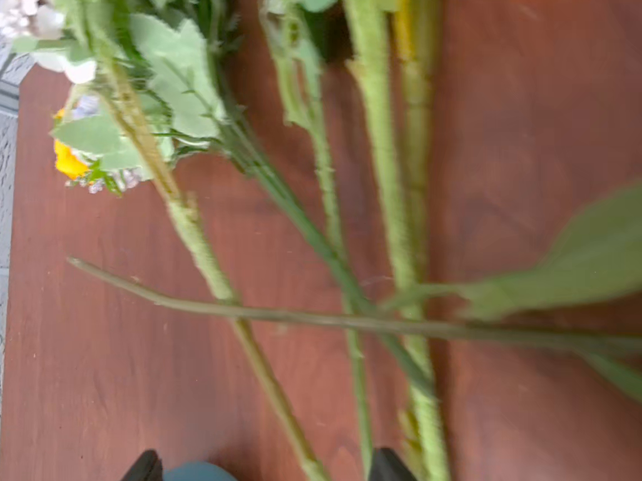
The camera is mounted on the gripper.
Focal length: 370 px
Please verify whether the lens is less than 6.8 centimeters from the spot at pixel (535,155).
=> no
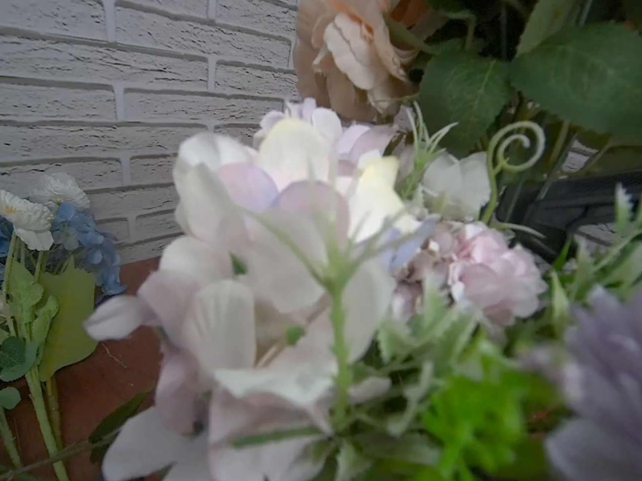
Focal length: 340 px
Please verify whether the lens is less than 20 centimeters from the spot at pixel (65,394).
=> no
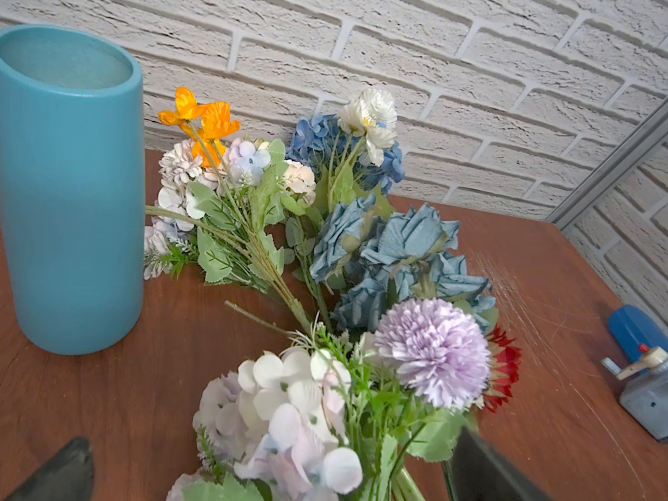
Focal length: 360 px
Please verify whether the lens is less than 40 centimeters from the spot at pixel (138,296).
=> yes
